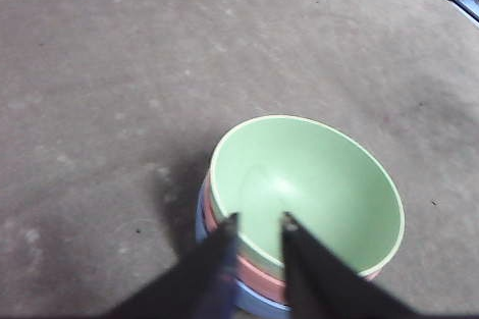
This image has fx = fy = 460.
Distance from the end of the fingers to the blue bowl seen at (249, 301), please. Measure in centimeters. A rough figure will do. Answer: Measured from the fingertips, the blue bowl seen at (249, 301) is 23 cm away.
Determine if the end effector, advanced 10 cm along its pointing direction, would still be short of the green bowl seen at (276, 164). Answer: yep
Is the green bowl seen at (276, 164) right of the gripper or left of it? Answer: The side of the gripper that the green bowl seen at (276, 164) is on is the right.
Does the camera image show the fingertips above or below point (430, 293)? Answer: In the camera image, the fingertips are above point (430, 293).
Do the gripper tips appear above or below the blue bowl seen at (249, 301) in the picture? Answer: The gripper tips appear above the blue bowl seen at (249, 301) in the picture.
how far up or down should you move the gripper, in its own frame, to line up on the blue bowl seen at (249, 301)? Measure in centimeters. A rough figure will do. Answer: The gripper's vertical error to the blue bowl seen at (249, 301), expressed in its own frame, is 16 cm down.
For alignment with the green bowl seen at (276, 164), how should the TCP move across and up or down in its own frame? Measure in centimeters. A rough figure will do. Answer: The in-plane displacement from the gripper axis to the green bowl seen at (276, 164) amounts to 1 cm to the right and 10 cm down.
